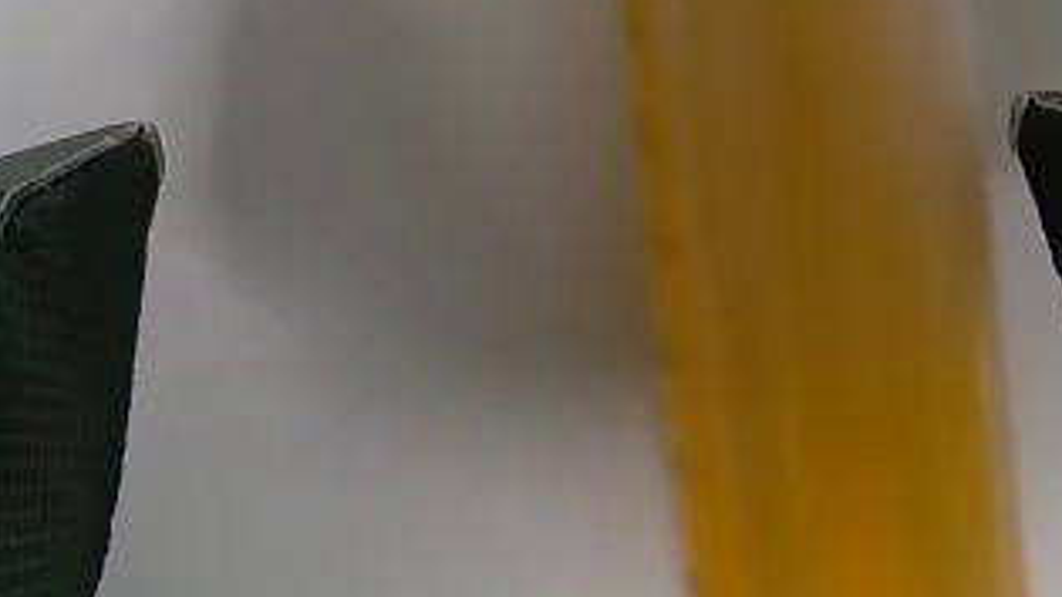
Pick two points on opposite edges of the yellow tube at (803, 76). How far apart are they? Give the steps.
Physical span ~ 2.3 cm
Edge pixels: (633, 89), (969, 65)
Span in the image = sqrt((969 - 633)**2 + (89 - 65)**2) = 337 px
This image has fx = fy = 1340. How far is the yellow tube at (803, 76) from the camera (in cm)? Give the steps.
Distance = focal length * physical span / span in the image = 1340 * 2.3 / 337 = 9.1 cm
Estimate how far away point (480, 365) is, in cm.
11.8
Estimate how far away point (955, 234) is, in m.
0.089
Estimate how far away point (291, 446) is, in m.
0.115
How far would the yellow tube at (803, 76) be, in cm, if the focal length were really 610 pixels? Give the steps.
Distance = focal length * physical span / span in the image = 610 * 2.3 / 337 = 4.2 cm
